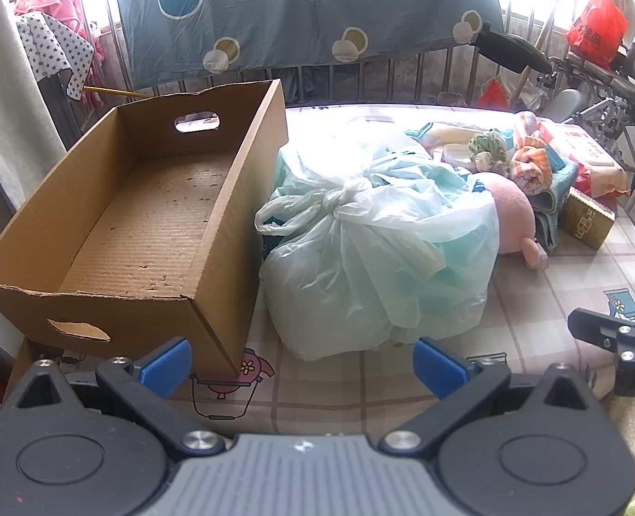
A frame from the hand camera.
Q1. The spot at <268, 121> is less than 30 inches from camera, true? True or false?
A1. True

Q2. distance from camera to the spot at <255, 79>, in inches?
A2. 56.0 inches

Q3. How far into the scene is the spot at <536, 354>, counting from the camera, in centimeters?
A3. 25.1 centimeters

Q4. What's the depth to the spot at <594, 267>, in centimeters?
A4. 31.6 centimeters

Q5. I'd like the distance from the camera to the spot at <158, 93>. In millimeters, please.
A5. 1428 millimeters

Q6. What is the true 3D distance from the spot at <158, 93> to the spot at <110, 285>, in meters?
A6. 1.487 meters

